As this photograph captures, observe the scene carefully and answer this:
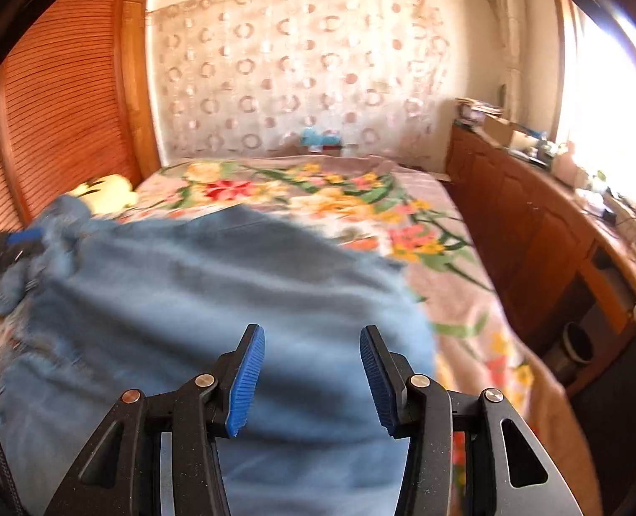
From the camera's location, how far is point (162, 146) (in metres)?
1.786

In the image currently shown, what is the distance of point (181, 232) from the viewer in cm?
26.7

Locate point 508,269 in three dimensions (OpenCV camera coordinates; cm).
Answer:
(93.3, 4.5, 104.2)

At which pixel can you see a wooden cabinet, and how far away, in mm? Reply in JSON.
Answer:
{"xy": [523, 232], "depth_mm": 925}

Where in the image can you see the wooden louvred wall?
(63, 106)

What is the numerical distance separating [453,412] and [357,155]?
74.09 inches

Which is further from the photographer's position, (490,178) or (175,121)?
(175,121)

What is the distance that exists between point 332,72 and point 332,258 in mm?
1729

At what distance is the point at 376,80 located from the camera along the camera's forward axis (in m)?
1.432

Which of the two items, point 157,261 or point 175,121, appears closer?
point 157,261

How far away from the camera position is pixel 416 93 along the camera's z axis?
1429mm

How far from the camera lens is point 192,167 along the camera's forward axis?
110.5 centimetres

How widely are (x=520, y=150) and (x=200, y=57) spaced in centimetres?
211.0

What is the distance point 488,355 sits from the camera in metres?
0.417

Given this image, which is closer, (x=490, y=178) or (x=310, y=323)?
(x=310, y=323)

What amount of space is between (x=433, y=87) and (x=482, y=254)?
3.782ft

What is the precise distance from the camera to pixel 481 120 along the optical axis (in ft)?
4.088

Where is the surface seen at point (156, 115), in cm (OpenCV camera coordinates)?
(-129.8, -117.3, 160.2)

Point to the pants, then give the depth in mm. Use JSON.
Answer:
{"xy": [214, 283], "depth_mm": 208}

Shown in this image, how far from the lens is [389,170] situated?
114.7 centimetres
